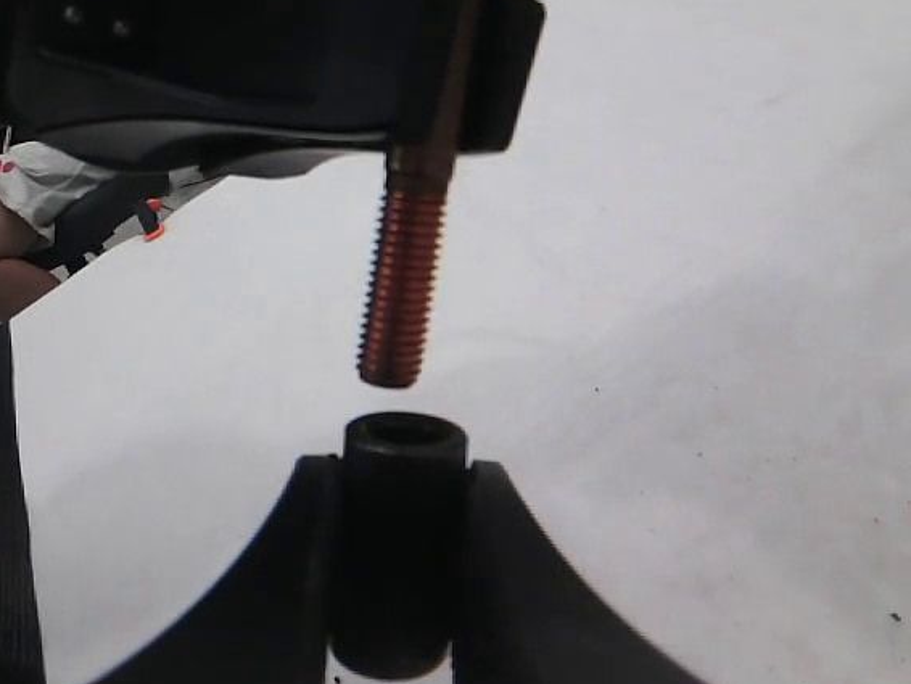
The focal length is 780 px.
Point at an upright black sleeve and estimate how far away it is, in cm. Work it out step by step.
Position in the image: (399, 541)
Edge pixels: (383, 680), (411, 414)
Apparent span = √((411 - 383)² + (680 - 414)²) = 267 px
True span ≈ 3.7 cm
Distance from the camera = focal length · true span / apparent span = 780 · 3.7 / 267 = 10.8 cm
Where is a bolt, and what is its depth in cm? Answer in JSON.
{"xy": [404, 290], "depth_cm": 10.8}
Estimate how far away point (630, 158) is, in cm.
43.5
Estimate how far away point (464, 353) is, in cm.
38.2
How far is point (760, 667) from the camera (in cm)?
23.5
